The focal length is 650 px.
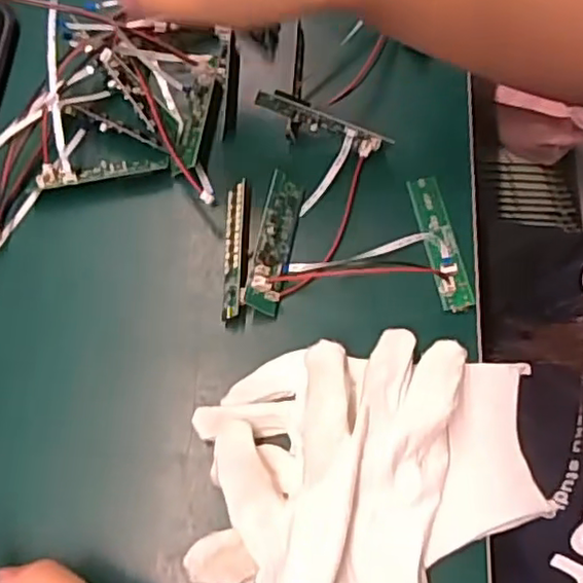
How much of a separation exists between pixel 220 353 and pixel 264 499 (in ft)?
0.278

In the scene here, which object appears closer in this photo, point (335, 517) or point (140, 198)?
point (335, 517)

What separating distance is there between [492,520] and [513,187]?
0.780 m

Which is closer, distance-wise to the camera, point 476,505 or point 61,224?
point 476,505

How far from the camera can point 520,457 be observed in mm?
317

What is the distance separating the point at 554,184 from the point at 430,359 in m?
0.785

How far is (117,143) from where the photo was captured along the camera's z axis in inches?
15.74

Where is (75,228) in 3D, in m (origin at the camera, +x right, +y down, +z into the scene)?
(-0.130, -0.038, 0.390)

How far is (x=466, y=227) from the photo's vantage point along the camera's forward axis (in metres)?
0.373

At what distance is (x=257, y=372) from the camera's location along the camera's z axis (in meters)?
0.342

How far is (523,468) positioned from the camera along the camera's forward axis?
1.032 feet

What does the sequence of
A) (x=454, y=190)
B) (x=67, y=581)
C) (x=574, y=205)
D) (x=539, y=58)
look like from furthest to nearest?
(x=574, y=205) > (x=454, y=190) > (x=539, y=58) > (x=67, y=581)

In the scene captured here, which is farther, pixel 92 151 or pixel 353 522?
pixel 92 151

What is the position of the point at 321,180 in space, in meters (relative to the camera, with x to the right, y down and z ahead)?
(0.018, -0.066, 0.387)

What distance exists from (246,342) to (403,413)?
0.313 ft

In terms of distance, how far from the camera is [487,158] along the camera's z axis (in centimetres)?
101.4

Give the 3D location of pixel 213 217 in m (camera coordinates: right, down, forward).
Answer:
(-0.047, -0.044, 0.389)

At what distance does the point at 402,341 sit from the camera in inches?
13.19

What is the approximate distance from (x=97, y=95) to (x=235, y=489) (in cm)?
25.1

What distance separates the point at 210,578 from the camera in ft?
1.008

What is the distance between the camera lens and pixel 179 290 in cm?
37.8

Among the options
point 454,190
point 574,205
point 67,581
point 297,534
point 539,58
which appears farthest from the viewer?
point 574,205

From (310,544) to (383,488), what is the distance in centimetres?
4.3
